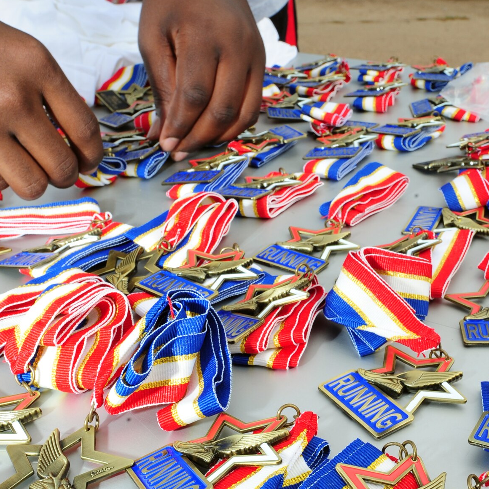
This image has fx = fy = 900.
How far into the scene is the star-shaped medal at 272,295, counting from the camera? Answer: About 0.394 metres
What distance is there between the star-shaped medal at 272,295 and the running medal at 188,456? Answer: About 0.089 metres
